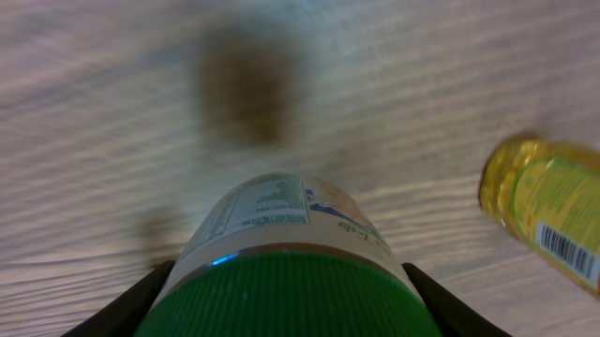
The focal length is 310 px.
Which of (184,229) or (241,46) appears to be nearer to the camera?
(241,46)

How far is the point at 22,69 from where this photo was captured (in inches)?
5.53

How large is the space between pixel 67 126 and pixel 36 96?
18 mm

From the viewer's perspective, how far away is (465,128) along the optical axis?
17.9 cm

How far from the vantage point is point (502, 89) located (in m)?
0.172

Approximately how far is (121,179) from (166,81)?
60mm

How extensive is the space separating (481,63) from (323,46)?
8.8 centimetres

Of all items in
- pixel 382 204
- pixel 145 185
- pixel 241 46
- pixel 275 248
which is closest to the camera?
pixel 275 248

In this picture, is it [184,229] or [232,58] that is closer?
[232,58]

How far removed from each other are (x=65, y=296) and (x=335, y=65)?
216 millimetres

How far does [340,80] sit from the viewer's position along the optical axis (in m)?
0.160

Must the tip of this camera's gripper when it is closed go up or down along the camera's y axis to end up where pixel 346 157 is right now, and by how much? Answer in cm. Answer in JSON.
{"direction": "up", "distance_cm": 4.0}

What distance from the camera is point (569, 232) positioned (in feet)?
0.456

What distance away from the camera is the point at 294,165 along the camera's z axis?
6.88 inches

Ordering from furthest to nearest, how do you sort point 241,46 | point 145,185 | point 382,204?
1. point 382,204
2. point 145,185
3. point 241,46

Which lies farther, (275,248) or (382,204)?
(382,204)

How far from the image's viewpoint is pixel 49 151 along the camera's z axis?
0.510 ft

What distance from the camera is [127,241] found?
0.180m

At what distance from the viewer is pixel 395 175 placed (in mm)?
185

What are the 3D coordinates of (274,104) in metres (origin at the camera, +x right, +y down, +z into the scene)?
(-0.012, -0.033, 0.160)

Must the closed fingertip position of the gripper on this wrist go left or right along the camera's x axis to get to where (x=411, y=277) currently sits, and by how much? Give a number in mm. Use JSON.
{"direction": "right", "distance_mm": 31}

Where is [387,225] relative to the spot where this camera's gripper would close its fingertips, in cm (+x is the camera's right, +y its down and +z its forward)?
(5.9, 0.3, 10.4)

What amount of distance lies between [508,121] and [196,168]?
185mm

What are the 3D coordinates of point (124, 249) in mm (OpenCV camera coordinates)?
(-104, 50, 182)

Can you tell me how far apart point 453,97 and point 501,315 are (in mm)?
193

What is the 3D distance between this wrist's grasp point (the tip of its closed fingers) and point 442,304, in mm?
43

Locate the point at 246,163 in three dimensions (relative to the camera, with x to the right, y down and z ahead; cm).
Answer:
(-2.9, -0.2, 17.1)
